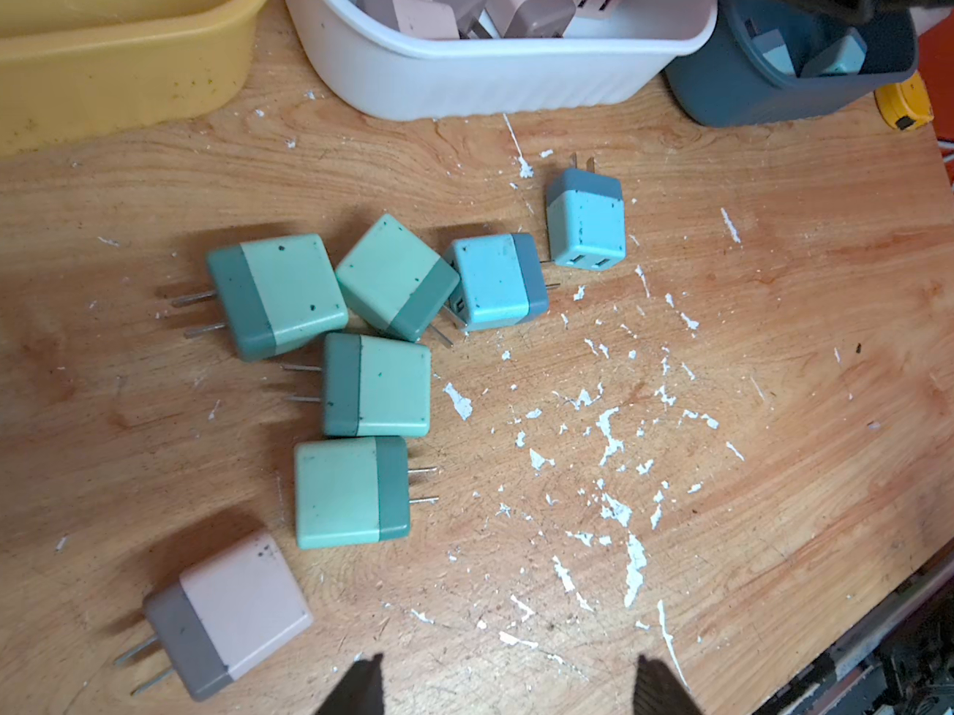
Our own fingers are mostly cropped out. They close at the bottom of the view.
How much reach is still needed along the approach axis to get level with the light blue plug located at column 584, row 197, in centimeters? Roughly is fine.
Approx. 23 centimeters.
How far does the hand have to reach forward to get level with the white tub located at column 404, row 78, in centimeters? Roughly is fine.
Still 19 centimeters.
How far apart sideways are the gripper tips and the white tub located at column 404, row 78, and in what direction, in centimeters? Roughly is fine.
4 centimeters to the left to line up with the white tub located at column 404, row 78.
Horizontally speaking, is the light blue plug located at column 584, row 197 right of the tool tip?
yes
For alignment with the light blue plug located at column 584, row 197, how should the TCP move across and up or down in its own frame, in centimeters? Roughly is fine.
The sideways and vertical offset from the gripper's axis to the light blue plug located at column 584, row 197 is 5 centimeters to the right and 6 centimeters up.
